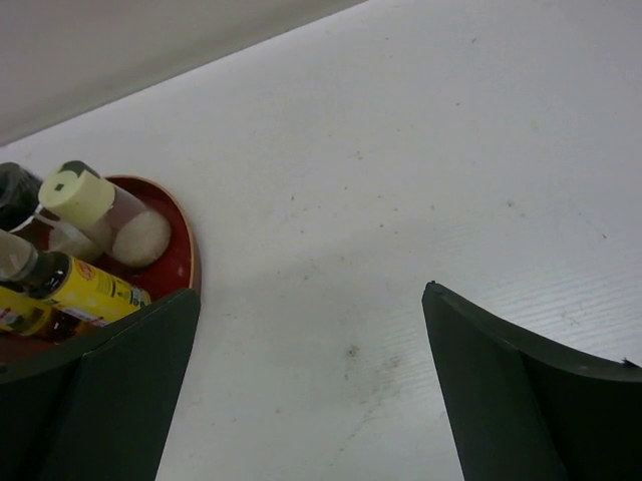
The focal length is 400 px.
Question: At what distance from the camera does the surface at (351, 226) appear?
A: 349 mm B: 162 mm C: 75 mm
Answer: A

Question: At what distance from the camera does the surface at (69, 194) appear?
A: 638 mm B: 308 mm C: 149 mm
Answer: B

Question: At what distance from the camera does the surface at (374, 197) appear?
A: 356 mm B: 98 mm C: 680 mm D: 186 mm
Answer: A

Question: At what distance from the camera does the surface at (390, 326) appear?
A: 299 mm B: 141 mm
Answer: A

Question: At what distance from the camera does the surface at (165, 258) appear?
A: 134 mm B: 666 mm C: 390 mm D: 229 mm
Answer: C

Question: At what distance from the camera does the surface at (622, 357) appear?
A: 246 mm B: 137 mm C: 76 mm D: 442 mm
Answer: A

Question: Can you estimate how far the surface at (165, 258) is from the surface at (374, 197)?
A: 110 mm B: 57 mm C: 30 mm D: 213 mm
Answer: D

